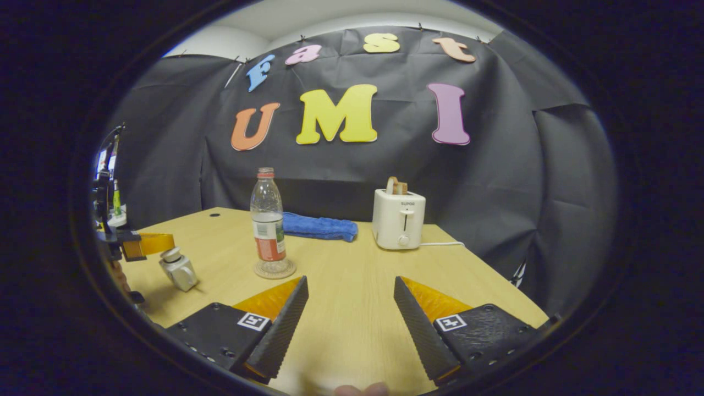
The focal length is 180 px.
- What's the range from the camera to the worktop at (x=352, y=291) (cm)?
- 29.7 cm
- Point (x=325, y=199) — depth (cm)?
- 76.4 cm
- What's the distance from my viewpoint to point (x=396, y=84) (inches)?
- 24.8 in
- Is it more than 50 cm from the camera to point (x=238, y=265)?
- No
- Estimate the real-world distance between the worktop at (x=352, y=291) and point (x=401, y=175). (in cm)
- 52.5 cm
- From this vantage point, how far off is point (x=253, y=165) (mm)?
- 846 mm
